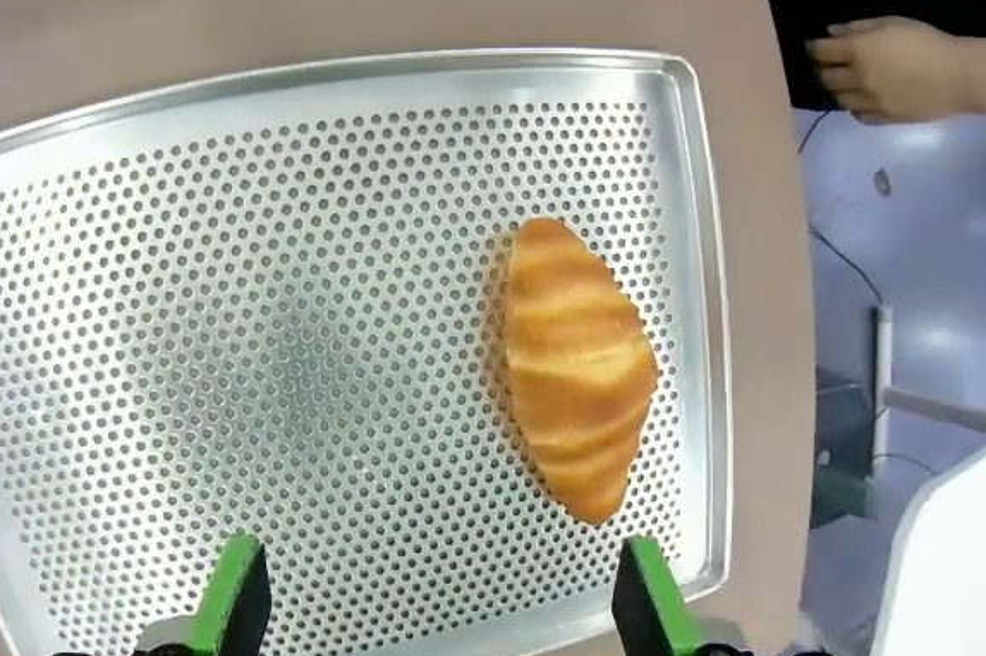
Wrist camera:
Measured across, the bread @ column 576, row 364 comes to 6.9cm.
The longest measurement of the bread @ column 576, row 364 is around 14.1cm.
From the viewpoint of this photo, the bread @ column 576, row 364 is 24.9cm away.
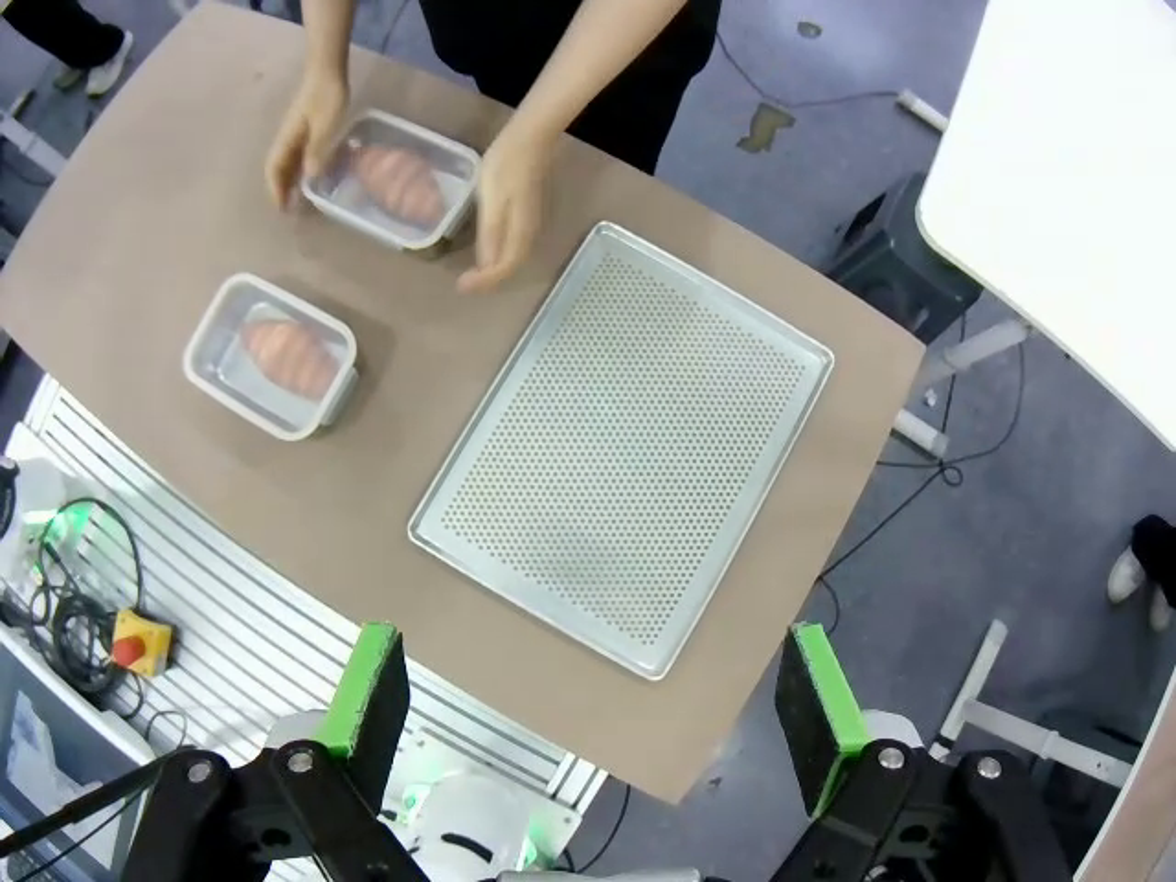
Measured across, the tray @ column 625, row 443 comes to 30.9cm.
From the viewpoint of this photo, the tray @ column 625, row 443 is 69.2cm away.
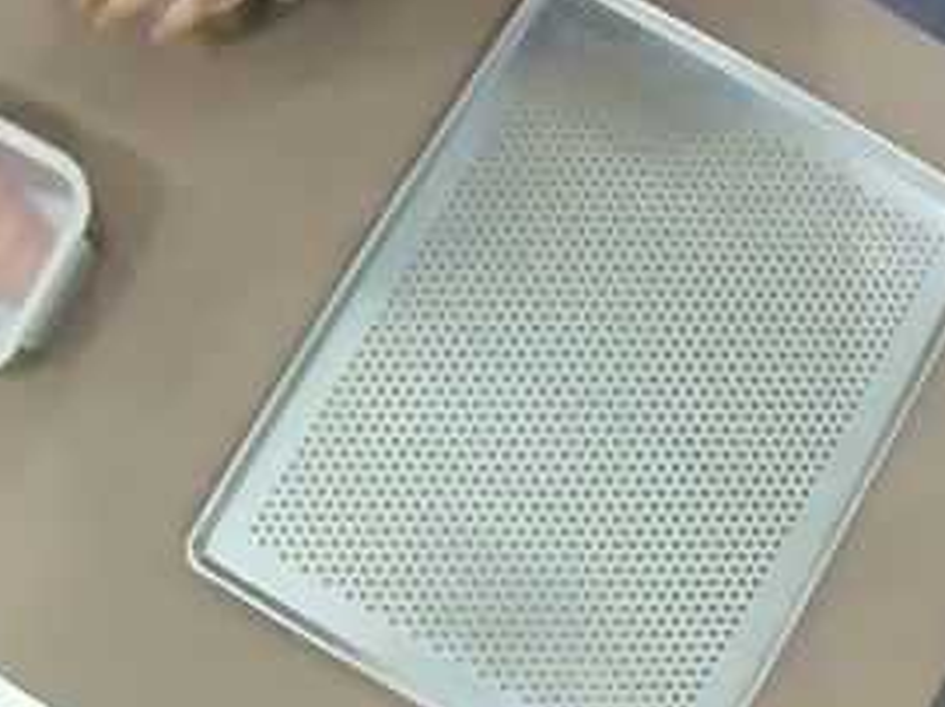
From the viewpoint of this photo, the tray @ column 600, row 383 is 69.3cm away.
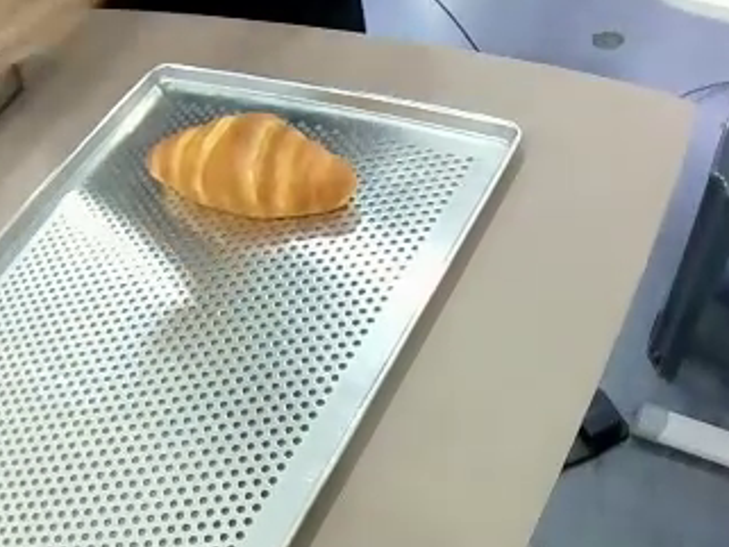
From the viewpoint of this photo, the golden croissant @ column 253, row 164 is 47.7cm away.
